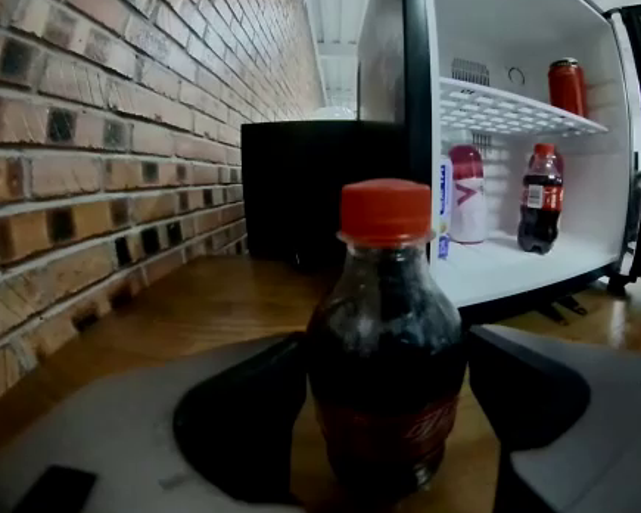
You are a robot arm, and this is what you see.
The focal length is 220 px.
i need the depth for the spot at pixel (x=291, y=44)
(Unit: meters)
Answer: 1.041 m
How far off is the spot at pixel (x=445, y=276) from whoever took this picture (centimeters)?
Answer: 22.4 cm
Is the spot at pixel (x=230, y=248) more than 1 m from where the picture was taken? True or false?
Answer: False
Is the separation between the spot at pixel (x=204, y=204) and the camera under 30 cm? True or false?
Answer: False
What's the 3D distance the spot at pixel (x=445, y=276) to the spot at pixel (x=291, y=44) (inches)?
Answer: 62.4 in
